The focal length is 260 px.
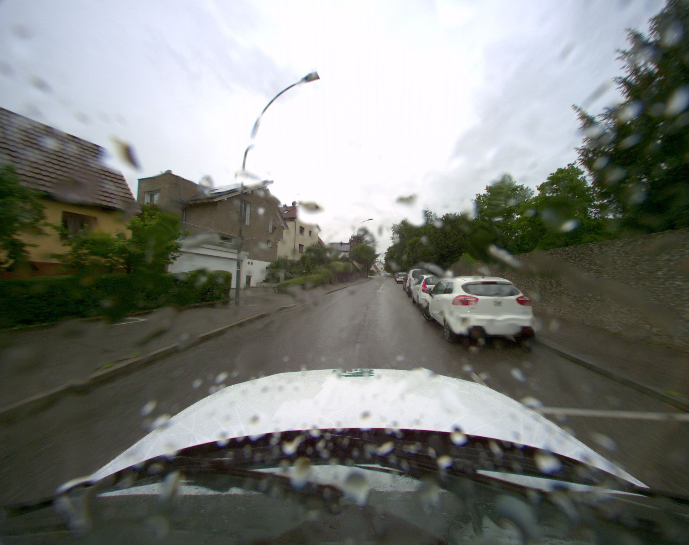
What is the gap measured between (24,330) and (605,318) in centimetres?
1442

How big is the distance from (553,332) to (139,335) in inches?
381

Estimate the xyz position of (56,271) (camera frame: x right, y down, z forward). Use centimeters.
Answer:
(-1104, 0, 970)

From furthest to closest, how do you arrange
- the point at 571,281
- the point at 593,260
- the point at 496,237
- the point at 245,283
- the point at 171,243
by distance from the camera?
1. the point at 496,237
2. the point at 245,283
3. the point at 171,243
4. the point at 571,281
5. the point at 593,260

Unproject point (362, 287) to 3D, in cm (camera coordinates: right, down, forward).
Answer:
(146, 178, 2889)

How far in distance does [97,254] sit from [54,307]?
7.66 ft

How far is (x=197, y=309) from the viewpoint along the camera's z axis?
9878 mm

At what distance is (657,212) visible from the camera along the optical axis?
6411 mm

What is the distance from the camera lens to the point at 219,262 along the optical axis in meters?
17.4

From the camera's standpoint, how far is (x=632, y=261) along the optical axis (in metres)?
5.72

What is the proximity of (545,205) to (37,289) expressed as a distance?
28.4 metres

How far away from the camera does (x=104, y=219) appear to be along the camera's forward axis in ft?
36.3

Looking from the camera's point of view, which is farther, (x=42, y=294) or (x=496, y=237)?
(x=496, y=237)

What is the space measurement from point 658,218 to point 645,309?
2.67 metres

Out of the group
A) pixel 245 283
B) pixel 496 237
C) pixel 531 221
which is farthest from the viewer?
pixel 496 237

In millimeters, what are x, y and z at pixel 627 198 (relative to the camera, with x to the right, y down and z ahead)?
(8559, -2190, 7933)

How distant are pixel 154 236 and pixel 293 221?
99.7 feet

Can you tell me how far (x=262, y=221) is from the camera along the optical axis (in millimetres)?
26292

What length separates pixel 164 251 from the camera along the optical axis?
9.11 meters

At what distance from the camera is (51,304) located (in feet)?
23.6

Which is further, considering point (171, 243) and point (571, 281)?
point (171, 243)

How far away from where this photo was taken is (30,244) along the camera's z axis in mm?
6902
